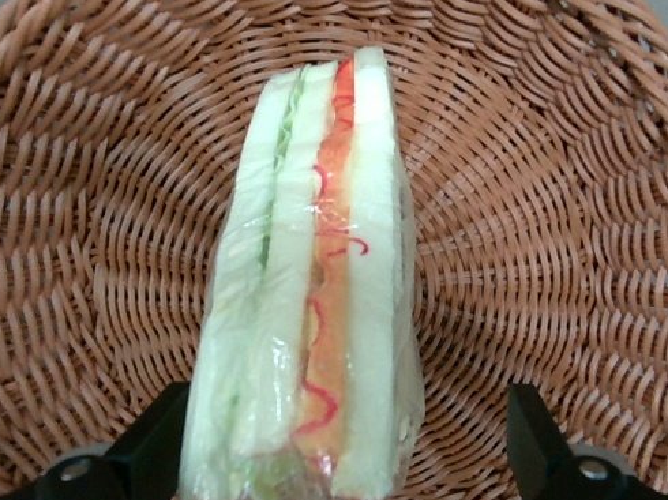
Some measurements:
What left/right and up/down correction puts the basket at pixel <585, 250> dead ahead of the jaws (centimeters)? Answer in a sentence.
9.2 cm to the right and 3.0 cm up should do it.
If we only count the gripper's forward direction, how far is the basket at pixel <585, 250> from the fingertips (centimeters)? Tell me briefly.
Looks like 6.5 cm.
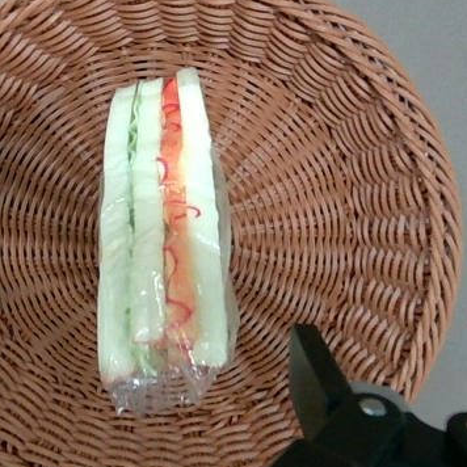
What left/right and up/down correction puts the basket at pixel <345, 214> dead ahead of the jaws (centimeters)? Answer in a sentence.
10.6 cm to the right and 0.5 cm up should do it.
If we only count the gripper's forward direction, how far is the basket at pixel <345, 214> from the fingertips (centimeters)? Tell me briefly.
Looks like 12.9 cm.
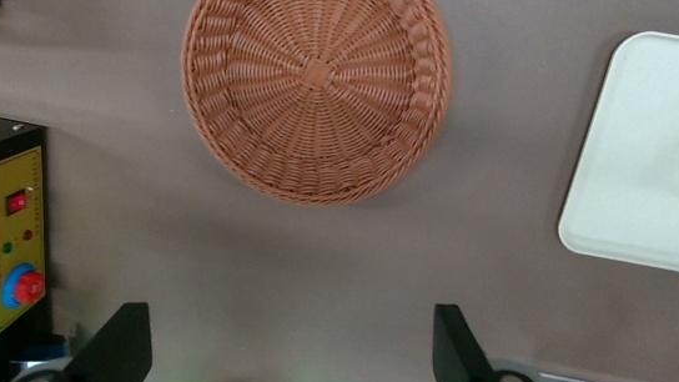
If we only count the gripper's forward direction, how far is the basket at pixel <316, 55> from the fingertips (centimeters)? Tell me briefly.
Looks like 41.5 cm.
